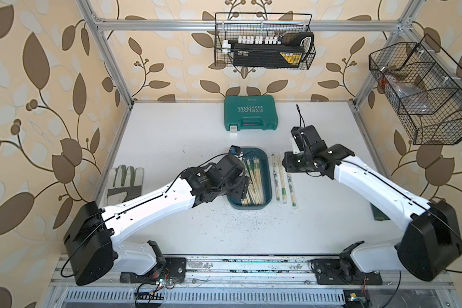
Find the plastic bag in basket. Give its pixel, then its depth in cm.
(413, 98), 71.2 cm
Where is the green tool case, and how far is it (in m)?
(241, 112), 1.117 m
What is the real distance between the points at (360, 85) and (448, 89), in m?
0.47
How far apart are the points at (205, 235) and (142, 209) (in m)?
0.43
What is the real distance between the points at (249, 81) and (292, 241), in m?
0.71
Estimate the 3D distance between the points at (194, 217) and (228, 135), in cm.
39.4
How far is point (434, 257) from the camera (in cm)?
41.6
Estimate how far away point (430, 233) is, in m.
0.41
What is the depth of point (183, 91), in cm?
121.3
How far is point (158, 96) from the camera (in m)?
1.25
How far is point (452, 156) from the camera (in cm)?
74.3
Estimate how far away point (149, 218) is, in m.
0.47
